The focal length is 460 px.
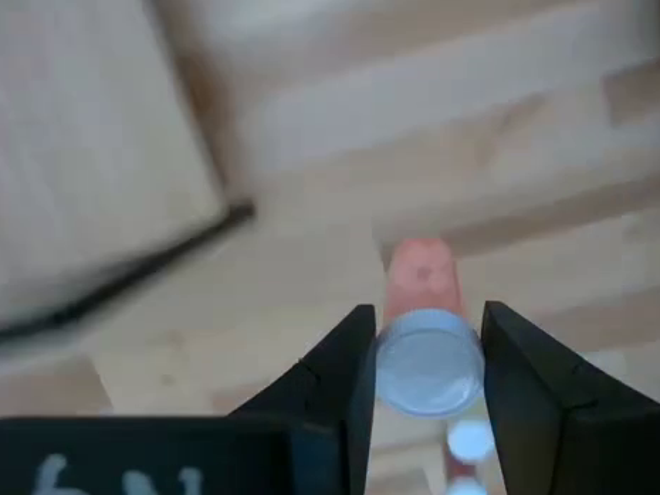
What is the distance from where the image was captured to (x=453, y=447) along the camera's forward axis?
25.8 centimetres

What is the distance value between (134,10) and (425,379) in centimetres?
24.2

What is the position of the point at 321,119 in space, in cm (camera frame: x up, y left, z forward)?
(7.9, 0.4, 28.7)

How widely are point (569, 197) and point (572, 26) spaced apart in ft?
0.33

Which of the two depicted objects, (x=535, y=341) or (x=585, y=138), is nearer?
(x=535, y=341)

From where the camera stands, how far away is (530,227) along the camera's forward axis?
28.2cm

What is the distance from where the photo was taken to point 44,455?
0.04 meters

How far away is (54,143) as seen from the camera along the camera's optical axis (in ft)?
0.87

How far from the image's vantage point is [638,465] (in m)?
0.04

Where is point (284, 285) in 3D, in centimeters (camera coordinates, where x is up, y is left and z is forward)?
(-2.6, 3.0, 31.6)

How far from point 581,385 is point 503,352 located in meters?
0.02

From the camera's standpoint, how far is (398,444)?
1.092ft

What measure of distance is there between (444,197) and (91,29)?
0.705ft

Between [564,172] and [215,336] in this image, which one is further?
[215,336]

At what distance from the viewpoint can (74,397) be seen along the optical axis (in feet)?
1.19

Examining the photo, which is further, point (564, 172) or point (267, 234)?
point (267, 234)

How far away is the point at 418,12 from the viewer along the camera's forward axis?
0.865ft
